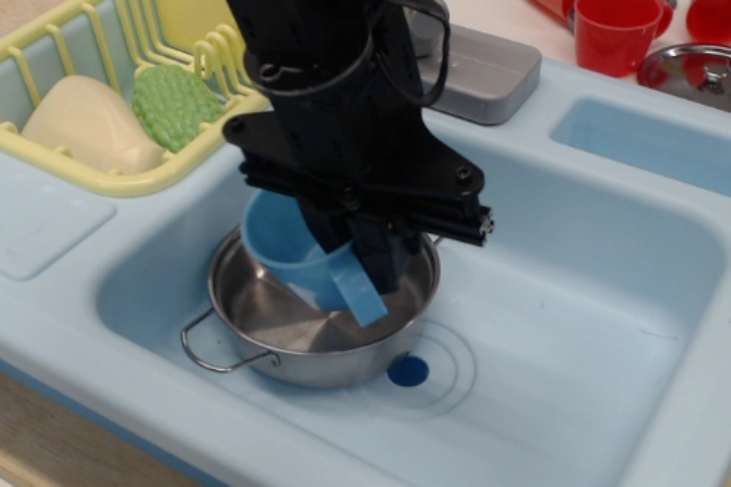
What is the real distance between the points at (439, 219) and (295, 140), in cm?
5.5
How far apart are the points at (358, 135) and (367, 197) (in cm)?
3.4
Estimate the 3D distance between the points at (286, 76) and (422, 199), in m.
0.069
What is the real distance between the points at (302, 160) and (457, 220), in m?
0.056
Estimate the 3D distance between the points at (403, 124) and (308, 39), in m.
0.062
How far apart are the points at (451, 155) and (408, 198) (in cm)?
2.5
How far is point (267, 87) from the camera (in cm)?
26.3
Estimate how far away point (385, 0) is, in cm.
27.7
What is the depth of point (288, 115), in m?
0.286
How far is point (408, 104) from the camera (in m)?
0.308
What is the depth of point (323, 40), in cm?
25.3
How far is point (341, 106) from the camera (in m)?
0.271
